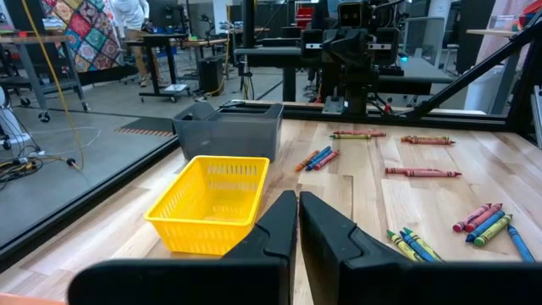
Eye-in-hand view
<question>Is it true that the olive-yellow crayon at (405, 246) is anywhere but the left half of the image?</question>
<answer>yes</answer>
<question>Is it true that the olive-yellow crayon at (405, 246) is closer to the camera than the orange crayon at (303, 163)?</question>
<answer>yes</answer>
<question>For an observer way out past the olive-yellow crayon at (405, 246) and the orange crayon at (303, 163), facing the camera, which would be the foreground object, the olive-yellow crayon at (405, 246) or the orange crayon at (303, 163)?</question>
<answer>the orange crayon</answer>
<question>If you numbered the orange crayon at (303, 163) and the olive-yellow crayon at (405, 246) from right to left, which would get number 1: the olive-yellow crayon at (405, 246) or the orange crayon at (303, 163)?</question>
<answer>the olive-yellow crayon</answer>
